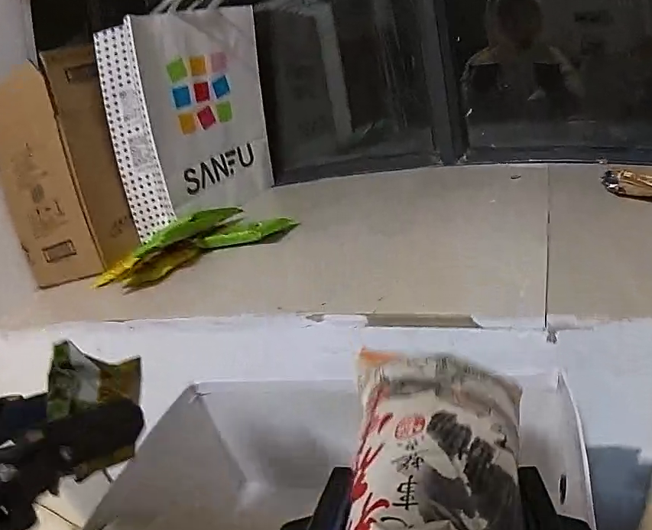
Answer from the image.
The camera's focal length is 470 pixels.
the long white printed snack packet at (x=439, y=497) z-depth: 3.3 inches
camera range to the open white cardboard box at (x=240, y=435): 14.7 inches
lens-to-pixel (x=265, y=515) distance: 14.1 inches
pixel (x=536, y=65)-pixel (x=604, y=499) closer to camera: Pixel (x=604, y=499)
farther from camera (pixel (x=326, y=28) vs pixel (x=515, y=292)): Pixel (x=326, y=28)
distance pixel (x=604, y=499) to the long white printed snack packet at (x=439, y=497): 11.7 inches
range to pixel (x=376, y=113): 35.0 inches
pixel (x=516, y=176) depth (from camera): 27.0 inches
